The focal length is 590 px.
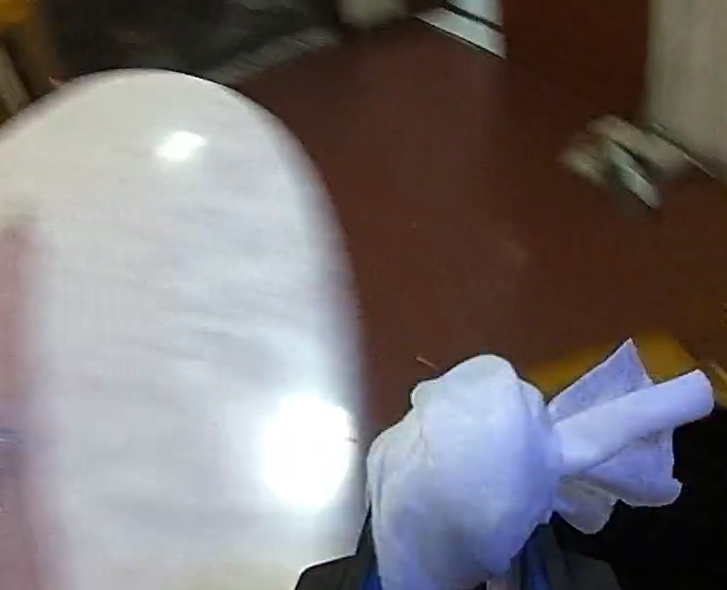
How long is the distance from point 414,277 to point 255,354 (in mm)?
1156

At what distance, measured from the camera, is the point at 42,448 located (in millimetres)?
244

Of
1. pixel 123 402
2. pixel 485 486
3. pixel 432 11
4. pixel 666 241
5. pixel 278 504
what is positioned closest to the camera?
pixel 485 486

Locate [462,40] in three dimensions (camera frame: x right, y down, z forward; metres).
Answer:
(0.391, -1.116, 2.372)

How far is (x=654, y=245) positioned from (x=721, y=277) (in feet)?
0.61

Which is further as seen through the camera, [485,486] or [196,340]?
[196,340]

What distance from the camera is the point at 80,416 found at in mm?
252

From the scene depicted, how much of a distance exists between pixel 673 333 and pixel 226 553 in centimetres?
114.8

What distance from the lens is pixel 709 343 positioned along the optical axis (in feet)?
1.97

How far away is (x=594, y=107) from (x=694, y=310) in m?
0.92

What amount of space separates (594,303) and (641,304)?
0.10m

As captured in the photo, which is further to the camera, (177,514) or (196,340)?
(196,340)

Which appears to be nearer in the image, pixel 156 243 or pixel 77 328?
pixel 77 328

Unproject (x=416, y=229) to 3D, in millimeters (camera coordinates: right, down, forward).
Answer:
(133, -169, 1511)

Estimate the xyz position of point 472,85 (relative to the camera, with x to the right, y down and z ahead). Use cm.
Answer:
(37.2, -77.1, 203.5)

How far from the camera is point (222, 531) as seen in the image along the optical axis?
0.19 meters

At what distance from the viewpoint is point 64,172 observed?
464mm

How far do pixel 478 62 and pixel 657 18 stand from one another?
91.4cm

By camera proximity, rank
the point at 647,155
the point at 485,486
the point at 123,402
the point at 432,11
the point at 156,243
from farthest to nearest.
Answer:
the point at 432,11, the point at 647,155, the point at 156,243, the point at 123,402, the point at 485,486

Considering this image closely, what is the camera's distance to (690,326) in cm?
110.3

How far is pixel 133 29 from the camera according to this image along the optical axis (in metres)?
2.41

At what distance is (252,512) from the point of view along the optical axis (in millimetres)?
197

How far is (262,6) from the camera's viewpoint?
268.6 cm
